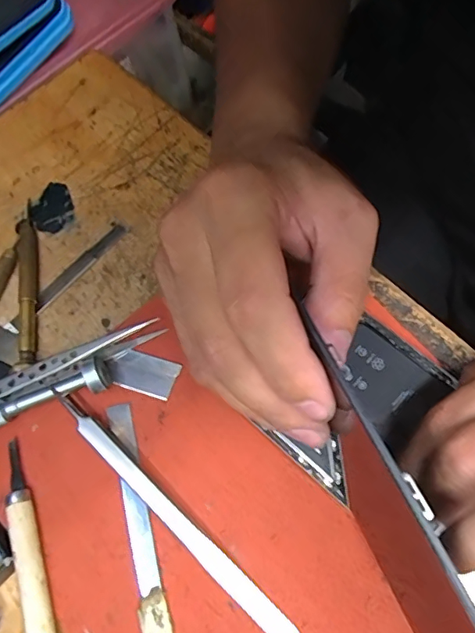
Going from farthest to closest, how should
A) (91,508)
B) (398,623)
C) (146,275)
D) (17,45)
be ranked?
(17,45)
(146,275)
(91,508)
(398,623)

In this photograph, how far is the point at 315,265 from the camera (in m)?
0.193

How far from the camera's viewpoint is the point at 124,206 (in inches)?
11.78

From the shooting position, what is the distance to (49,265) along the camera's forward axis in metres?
0.289

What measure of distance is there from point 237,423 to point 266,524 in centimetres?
4.7

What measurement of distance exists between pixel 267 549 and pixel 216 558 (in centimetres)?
2.2

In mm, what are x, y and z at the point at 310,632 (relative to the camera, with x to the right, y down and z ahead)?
(30, 130, 201)

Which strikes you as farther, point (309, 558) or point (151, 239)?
point (151, 239)

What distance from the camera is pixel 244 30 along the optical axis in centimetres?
29.8

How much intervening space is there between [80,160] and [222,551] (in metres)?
0.238

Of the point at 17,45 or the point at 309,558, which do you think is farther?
the point at 17,45

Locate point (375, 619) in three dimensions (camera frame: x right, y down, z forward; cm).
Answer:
(5.7, 12.4, 19.9)

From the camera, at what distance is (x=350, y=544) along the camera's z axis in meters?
0.209

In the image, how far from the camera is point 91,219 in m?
0.298

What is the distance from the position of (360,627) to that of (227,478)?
0.081m

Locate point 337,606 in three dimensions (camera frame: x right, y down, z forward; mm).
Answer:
(41, 120, 203)

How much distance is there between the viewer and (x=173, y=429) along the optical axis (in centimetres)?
24.0

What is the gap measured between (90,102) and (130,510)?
0.251 m

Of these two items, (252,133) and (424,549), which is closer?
(424,549)

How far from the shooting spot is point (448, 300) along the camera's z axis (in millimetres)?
400

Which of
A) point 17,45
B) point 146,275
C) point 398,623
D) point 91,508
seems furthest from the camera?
point 17,45

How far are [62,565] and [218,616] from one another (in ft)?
0.240

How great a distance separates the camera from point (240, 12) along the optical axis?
30.5 cm
